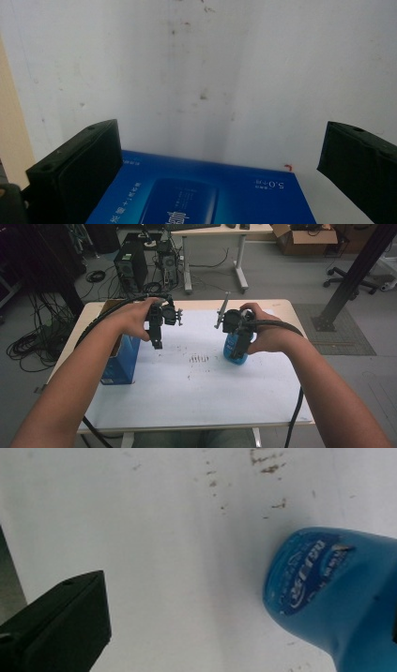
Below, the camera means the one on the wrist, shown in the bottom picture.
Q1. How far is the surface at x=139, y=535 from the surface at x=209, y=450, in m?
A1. Just about 0.099 m.

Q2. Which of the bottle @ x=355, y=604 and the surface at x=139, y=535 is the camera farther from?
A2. I think the surface at x=139, y=535.

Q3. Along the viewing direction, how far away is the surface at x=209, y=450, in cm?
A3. Close to 26.4 cm.

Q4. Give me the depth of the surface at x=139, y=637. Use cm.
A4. Its depth is about 27.9 cm.

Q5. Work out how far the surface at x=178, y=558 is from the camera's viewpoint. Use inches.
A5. It's roughly 10.7 in from the lens.

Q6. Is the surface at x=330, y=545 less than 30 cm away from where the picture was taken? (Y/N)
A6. Y

